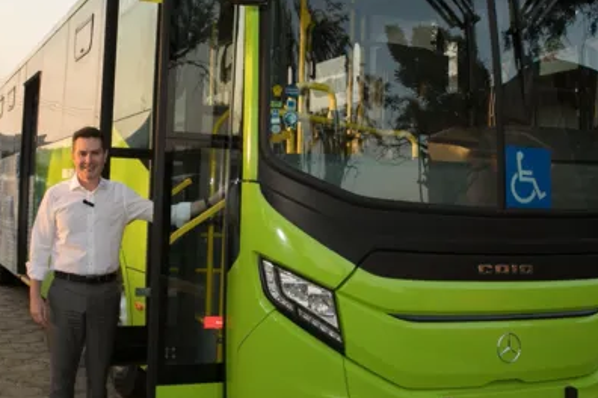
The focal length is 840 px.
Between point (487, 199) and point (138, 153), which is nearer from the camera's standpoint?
point (487, 199)

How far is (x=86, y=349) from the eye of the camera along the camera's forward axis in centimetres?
473

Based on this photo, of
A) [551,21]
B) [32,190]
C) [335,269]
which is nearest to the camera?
[335,269]

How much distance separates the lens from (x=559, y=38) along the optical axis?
4.68 meters

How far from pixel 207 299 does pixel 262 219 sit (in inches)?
27.0

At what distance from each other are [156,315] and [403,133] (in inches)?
60.5

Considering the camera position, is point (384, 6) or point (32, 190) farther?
point (32, 190)

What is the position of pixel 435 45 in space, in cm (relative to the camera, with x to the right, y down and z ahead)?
(71, -80, 434)

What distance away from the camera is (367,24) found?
4240 millimetres

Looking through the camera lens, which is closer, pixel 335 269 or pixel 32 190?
pixel 335 269

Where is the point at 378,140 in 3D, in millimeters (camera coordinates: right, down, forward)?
(391, -289, 4150)

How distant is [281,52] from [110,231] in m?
1.45

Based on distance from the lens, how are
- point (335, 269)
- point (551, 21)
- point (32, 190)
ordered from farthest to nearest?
1. point (32, 190)
2. point (551, 21)
3. point (335, 269)

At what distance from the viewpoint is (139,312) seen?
18.7 feet

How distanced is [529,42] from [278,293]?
6.36 ft

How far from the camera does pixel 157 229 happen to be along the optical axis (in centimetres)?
429

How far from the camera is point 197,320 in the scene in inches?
177

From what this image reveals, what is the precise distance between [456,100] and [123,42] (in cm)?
312

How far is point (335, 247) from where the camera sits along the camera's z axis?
3927mm

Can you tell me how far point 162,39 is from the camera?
13.7 ft

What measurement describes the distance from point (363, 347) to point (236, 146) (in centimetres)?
113

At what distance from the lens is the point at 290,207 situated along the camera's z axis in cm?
393

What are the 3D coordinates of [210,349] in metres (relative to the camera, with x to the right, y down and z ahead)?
(-0.46, 0.77, 4.38)
